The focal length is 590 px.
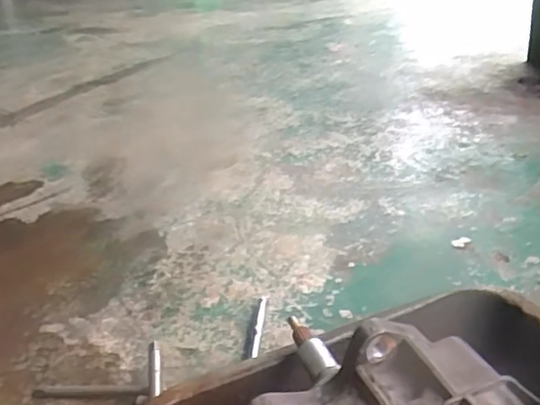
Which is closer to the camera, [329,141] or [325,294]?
[325,294]

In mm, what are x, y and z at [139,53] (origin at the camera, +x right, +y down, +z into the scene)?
(-560, -642, 2567)

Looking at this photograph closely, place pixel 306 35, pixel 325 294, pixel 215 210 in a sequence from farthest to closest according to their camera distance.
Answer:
pixel 306 35 → pixel 215 210 → pixel 325 294

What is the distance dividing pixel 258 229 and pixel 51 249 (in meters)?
0.395

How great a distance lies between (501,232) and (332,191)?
330 mm

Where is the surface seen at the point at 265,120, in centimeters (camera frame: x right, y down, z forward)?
(-1.0, -21.7, 156.8)

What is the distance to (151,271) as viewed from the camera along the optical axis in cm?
94.3

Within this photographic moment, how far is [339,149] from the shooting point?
132.7cm

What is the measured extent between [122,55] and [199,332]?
2.049 metres

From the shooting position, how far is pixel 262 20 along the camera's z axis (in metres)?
2.800

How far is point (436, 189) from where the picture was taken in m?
1.103

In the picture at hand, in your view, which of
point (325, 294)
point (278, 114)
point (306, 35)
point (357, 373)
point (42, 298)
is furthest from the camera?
point (306, 35)

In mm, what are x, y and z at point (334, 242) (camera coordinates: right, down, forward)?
(107, 66, 974)

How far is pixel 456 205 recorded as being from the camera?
40.92 inches

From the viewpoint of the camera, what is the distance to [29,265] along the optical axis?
1.076 metres

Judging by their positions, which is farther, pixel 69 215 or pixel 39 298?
pixel 69 215

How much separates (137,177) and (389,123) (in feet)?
2.009

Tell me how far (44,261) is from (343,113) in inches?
31.49

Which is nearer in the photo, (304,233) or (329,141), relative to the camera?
(304,233)

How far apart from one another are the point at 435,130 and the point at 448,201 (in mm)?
358

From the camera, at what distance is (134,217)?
1.133m

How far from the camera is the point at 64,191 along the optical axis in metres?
1.280

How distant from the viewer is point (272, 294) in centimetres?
86.5
